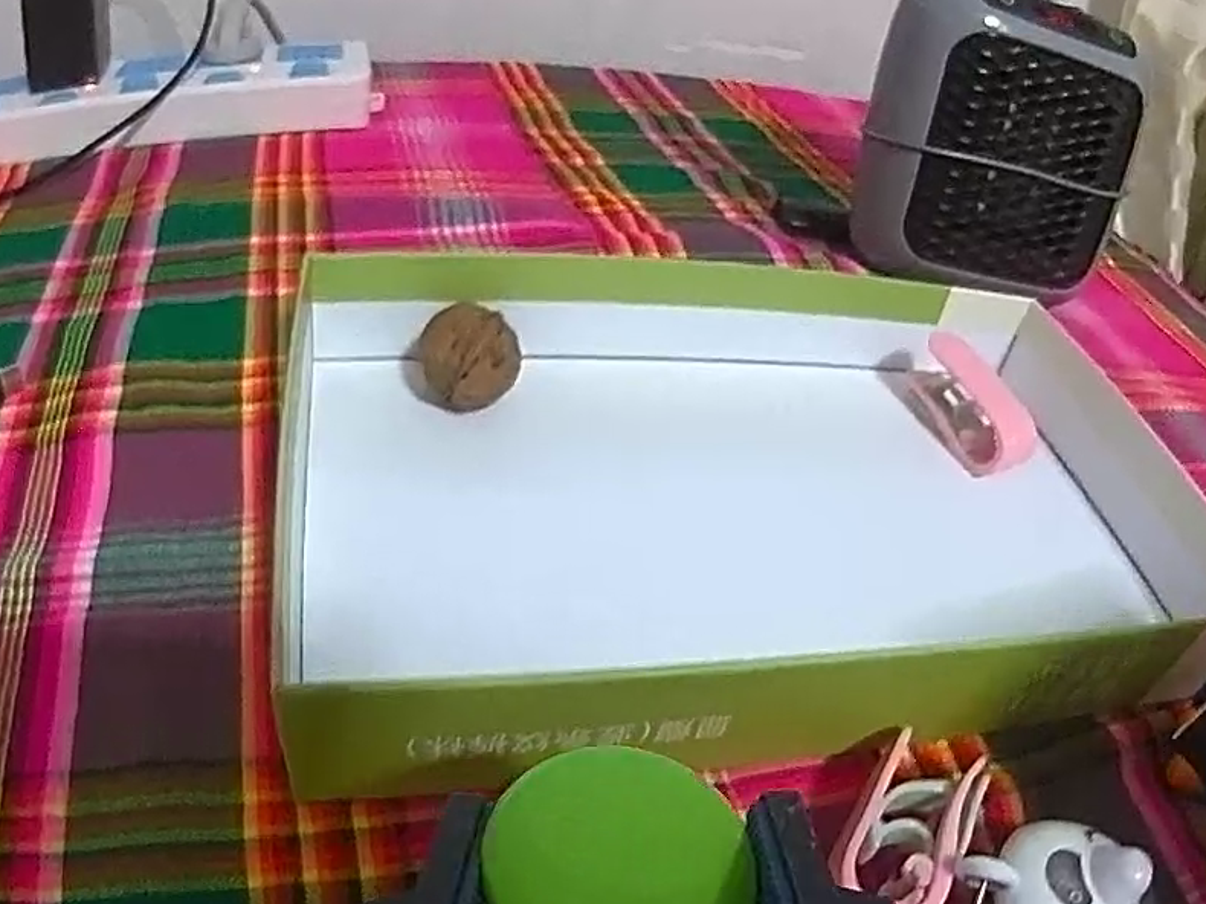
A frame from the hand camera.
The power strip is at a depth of 36.8cm.
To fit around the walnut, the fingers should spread 2.7cm.
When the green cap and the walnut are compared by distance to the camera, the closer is the green cap.
